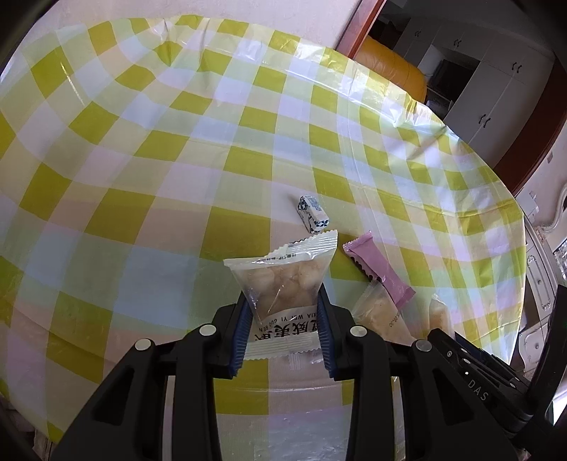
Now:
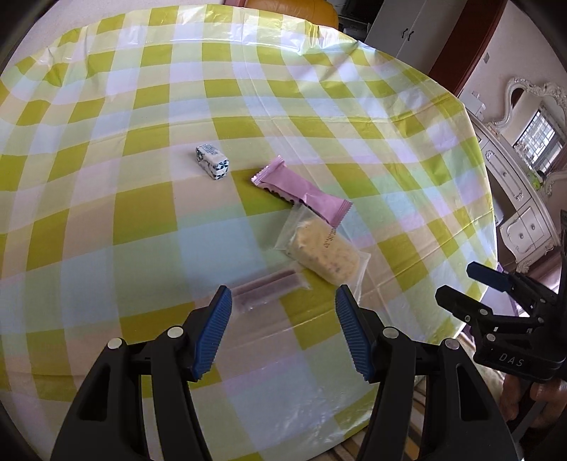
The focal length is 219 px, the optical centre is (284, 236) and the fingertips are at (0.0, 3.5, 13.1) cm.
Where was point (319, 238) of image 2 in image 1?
[387, 317]
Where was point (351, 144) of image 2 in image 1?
[422, 232]
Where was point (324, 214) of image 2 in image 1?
[393, 296]
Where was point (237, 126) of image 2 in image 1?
[333, 185]
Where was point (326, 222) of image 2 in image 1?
[394, 305]
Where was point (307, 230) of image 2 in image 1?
[380, 308]
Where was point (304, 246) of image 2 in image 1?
[374, 321]
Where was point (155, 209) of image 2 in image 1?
[249, 240]
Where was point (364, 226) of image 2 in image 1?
[417, 313]
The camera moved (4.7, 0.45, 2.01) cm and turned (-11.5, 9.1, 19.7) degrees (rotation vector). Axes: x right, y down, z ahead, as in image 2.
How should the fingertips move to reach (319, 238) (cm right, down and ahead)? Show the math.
In image 1: (387, 317)
Lens distortion: too large to triangulate
Depth ≈ 16.4 cm
Right of the camera = (x - centre x) × depth / focal length = (319 - 284) × 16.4 / 219 = 2.6 cm
Down from the camera = (y - centre y) × depth / focal length = (238 - 236) × 16.4 / 219 = 0.1 cm
From the fingertips = (right, down, depth) - fingertips = (2.6, 0.1, 16.4) - (0.0, 3.5, 13.1) = (2.6, -3.4, 3.3) cm
Would the fingertips close on that exact spot? no
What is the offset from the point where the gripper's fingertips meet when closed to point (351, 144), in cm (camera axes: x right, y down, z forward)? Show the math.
In image 1: (422, 232)
Lens distortion: too large to triangulate
Depth ≈ 30.2 cm
Right of the camera ≈ 10.3 cm
Down from the camera ≈ -14.0 cm
From the fingertips = (right, down, depth) - fingertips = (10.3, -14.0, 30.2) - (0.0, 3.5, 13.1) = (10.3, -17.5, 17.1) cm
Would the fingertips close on that exact spot? no
